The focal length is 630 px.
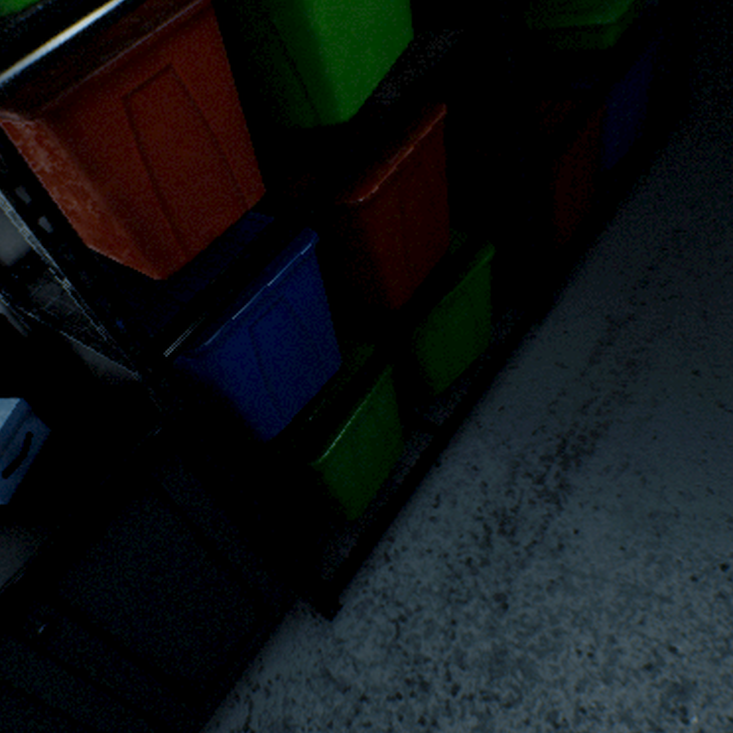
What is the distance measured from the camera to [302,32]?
3.75 ft

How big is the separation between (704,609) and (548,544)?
1.09 ft

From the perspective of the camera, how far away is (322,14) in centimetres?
112

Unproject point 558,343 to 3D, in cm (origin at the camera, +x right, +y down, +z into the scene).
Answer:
(59, -8, 212)

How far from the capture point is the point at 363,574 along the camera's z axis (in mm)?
1758

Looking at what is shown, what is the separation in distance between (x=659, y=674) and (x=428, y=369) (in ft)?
2.85

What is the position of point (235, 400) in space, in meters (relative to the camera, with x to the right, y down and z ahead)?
(-0.27, 0.07, 1.26)

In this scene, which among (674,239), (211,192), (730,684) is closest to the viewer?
(211,192)

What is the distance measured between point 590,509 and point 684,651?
1.18 ft

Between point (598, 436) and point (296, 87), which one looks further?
point (598, 436)

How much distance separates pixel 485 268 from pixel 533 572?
2.62 feet

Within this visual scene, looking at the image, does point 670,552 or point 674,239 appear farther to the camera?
point 674,239

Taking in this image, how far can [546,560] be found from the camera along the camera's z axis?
1673 millimetres

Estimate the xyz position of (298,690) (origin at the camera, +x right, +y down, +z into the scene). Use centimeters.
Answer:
(-18, 80, 160)

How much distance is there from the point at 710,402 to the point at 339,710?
125 cm

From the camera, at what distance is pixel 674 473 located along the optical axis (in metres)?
1.74

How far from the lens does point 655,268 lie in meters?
2.22

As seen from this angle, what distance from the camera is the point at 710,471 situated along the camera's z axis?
5.67ft

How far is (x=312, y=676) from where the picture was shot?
1.61m

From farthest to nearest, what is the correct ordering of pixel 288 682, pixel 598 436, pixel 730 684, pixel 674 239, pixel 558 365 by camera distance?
pixel 674 239, pixel 558 365, pixel 598 436, pixel 288 682, pixel 730 684

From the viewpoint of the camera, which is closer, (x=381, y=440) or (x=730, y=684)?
(x=730, y=684)

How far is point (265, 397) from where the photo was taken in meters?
1.32

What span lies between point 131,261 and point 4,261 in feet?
1.40
